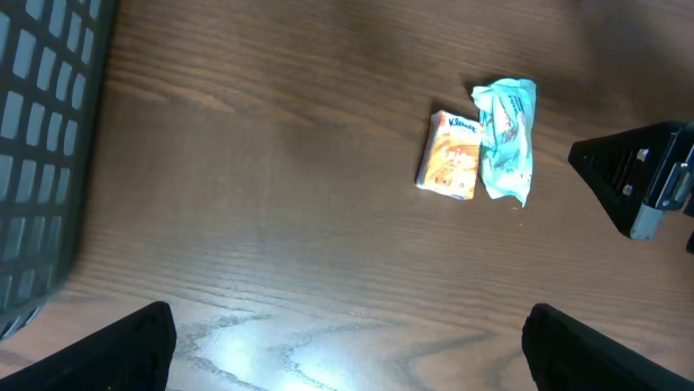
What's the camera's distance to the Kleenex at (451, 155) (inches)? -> 13.1
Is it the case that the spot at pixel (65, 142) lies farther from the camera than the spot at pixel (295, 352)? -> no
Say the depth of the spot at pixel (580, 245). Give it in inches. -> 15.0
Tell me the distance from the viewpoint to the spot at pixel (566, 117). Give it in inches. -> 15.3
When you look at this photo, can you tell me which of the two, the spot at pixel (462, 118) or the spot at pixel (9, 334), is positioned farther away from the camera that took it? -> spot at pixel (462, 118)
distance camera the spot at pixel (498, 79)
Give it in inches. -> 14.9
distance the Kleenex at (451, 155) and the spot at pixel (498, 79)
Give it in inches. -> 4.6
